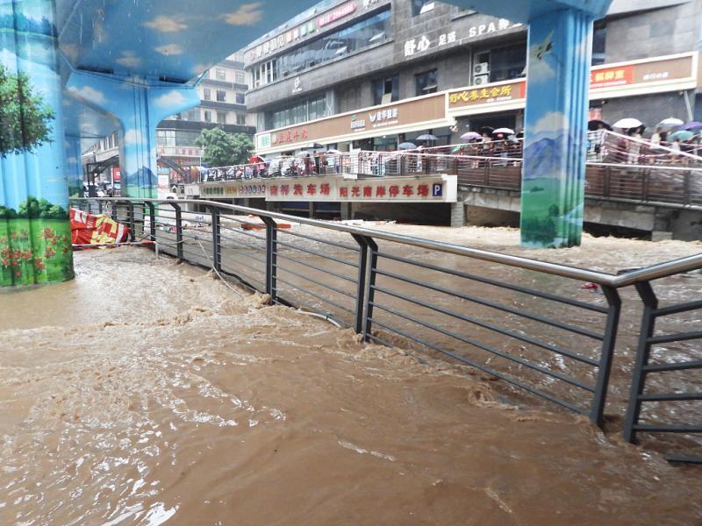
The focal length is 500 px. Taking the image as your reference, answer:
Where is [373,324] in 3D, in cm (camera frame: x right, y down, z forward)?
(19, 53, 426)

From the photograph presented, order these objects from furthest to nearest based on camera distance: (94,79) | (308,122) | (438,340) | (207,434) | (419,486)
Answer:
(308,122), (94,79), (438,340), (207,434), (419,486)

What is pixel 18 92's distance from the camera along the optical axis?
573 cm

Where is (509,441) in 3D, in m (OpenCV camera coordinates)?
(0.69, 0.78, 2.19)

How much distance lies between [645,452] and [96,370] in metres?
2.89

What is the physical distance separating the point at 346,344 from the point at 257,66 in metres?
38.7

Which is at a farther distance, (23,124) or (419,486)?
(23,124)

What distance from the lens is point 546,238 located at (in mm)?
10469

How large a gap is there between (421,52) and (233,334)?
24.1 metres

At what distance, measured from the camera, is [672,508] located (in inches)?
68.0

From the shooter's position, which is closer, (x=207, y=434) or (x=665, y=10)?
(x=207, y=434)

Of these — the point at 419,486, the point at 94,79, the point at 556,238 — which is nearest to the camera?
the point at 419,486

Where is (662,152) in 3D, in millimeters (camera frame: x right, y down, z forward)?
(7362, -2620, 11797)

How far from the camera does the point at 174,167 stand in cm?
3500

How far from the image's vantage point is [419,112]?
2456 centimetres

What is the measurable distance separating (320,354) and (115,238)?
775 centimetres

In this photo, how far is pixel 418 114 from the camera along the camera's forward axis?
24.7 m

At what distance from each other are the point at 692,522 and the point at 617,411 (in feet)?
3.67

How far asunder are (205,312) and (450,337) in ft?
7.26

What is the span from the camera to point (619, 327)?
4.48 meters

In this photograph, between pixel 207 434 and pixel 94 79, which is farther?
pixel 94 79

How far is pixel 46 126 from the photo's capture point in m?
6.00

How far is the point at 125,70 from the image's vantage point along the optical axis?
48.1ft
